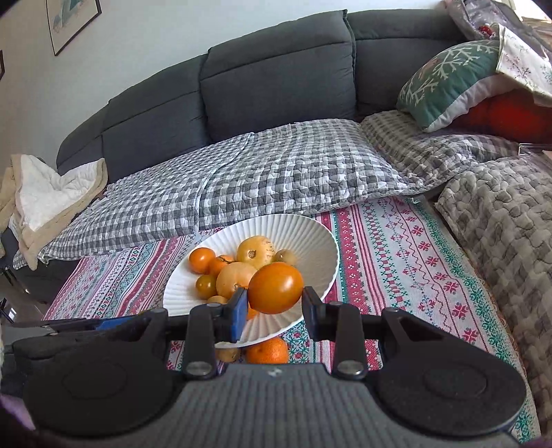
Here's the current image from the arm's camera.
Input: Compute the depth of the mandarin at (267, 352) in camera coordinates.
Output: 20.7cm
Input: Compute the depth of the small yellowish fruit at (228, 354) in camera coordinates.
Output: 22.6cm
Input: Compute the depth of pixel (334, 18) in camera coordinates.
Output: 66.3cm
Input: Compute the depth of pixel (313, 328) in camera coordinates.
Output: 9.8cm
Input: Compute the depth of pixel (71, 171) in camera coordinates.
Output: 104.2cm
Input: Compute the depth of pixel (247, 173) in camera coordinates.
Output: 49.1cm
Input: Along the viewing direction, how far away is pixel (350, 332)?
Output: 7.6cm
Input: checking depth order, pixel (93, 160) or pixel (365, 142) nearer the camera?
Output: pixel (365, 142)
